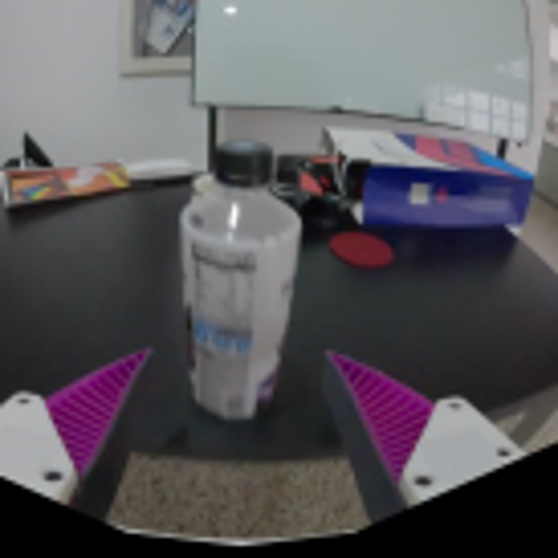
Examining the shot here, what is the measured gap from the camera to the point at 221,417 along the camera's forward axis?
0.825 ft

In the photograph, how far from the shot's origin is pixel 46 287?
345 millimetres

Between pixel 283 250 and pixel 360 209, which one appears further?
pixel 360 209

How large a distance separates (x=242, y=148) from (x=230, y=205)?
0.098ft

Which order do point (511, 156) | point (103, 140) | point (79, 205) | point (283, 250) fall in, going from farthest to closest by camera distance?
point (511, 156), point (103, 140), point (79, 205), point (283, 250)

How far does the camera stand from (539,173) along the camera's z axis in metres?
3.59

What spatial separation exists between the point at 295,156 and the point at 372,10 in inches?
24.05

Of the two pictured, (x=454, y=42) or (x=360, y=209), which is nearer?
(x=360, y=209)

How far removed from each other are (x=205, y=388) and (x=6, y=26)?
1800mm

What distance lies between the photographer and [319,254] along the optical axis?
469 millimetres

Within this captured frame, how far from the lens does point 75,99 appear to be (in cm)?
119.5

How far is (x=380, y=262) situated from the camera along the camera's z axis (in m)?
0.46

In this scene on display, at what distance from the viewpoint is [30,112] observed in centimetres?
118.7

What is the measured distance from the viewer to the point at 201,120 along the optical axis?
4.307 feet

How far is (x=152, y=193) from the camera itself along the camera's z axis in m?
0.60

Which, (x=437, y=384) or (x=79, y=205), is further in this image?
(x=79, y=205)

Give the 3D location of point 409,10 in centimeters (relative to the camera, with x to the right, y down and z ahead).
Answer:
(42.9, -78.3, 79.5)

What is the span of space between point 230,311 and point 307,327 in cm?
16.8

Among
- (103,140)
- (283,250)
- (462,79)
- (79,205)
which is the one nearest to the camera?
(283,250)

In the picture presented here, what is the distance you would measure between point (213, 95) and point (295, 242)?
2.830 feet

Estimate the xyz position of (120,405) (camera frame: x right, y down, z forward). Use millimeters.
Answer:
(-54, 47, 112)

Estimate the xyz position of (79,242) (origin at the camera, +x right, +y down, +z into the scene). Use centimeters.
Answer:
(-27.3, -4.3, 43.4)

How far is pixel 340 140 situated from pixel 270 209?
56.7 centimetres
